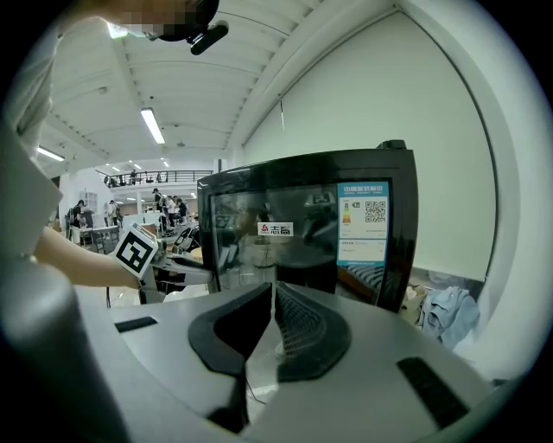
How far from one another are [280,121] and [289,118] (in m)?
0.221

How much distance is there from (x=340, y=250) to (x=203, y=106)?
3041 millimetres

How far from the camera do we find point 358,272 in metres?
0.158

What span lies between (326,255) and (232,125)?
11.247ft

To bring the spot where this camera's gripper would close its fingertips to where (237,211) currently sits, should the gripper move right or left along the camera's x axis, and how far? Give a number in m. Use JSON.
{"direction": "left", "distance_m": 0.062}

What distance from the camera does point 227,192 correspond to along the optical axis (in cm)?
22.4

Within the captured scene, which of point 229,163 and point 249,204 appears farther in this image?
point 229,163

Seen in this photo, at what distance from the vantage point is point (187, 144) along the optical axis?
9.466 feet

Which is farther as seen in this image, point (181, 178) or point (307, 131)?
point (181, 178)

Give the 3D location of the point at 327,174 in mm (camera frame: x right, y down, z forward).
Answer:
(69, -58, 162)

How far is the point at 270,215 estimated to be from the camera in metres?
0.199

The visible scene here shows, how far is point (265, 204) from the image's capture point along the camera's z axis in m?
0.200

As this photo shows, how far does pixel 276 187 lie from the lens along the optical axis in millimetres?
191

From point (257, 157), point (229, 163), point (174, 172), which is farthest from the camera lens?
point (174, 172)

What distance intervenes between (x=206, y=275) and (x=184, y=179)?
19.115 ft

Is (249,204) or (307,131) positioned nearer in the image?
(249,204)

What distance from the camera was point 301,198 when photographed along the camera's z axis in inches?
7.05

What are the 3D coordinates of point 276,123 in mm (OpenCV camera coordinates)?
(-7, -1411, 1686)

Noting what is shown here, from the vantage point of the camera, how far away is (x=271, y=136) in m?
1.818

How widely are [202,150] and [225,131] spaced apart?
3.402ft

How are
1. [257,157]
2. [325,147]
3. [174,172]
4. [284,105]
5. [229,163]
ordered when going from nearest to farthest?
[325,147] < [284,105] < [257,157] < [229,163] < [174,172]

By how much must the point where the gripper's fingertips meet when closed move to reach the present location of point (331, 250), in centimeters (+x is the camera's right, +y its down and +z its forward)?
(8.3, -0.8, 6.4)

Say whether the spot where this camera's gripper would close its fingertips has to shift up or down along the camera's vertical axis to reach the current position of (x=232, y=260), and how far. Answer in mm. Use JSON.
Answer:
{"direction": "down", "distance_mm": 30}

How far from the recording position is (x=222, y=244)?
0.242 m

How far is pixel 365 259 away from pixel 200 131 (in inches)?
146.79

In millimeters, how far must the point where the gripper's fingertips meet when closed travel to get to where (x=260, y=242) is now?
106

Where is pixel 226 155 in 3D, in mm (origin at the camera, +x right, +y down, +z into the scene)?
(-1504, -1895, 3566)
